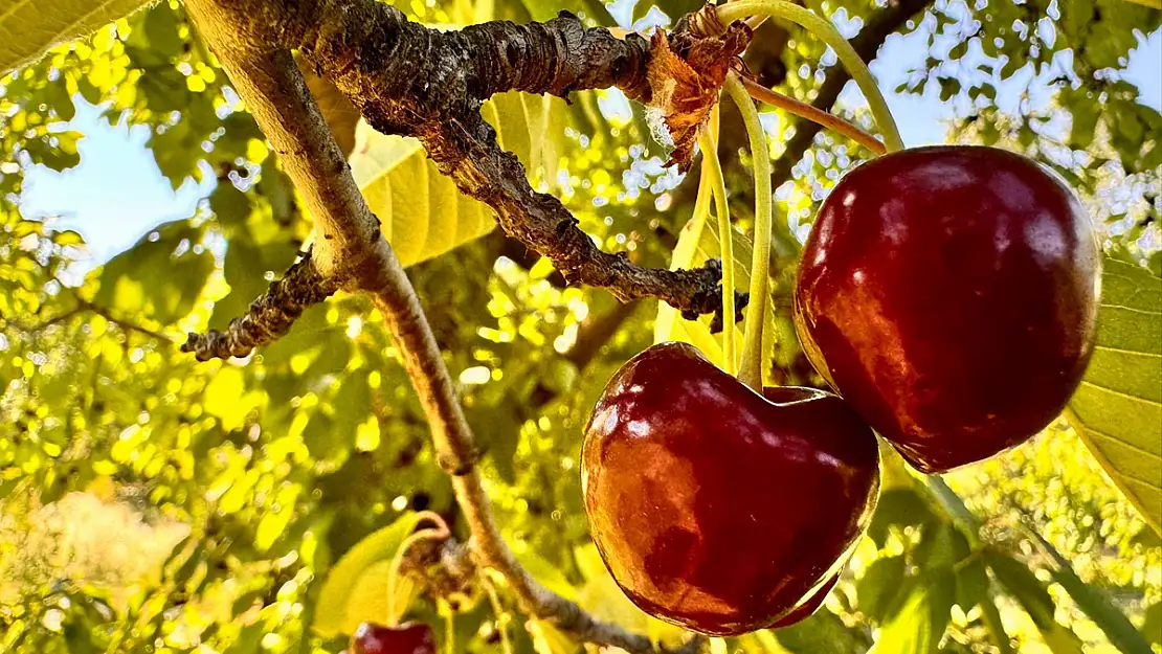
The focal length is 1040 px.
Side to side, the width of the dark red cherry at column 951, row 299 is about 0.9 in.
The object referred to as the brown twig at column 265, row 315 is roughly 0.6 in long.
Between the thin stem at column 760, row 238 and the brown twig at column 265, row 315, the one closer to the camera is the thin stem.
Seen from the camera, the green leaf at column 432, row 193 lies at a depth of 5.0 in.
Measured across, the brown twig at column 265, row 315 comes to 0.2 in.
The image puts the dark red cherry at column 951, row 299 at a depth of 2.8 in.
